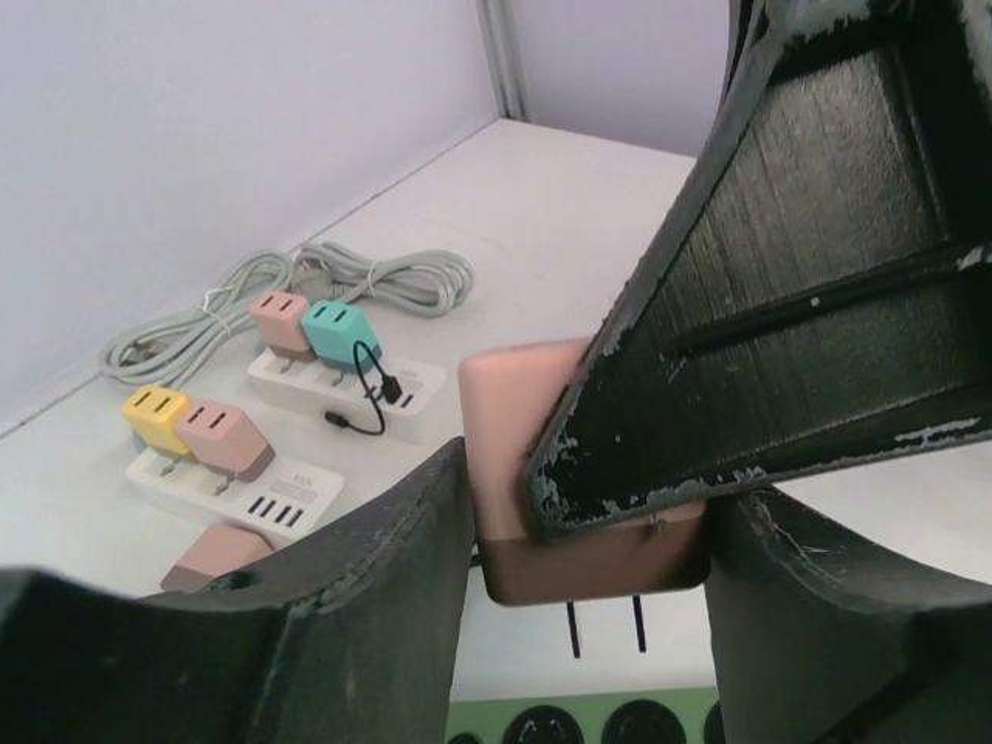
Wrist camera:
Which way the adapter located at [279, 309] moves to reach the green power strip, left or right in the image: right.
direction to move the plug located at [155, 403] to reach the green power strip, left or right: right
The vertical direction in the picture that takes the green power strip to the plug is up.
the depth move for the green power strip to reach the adapter, relative to the camera, is farther
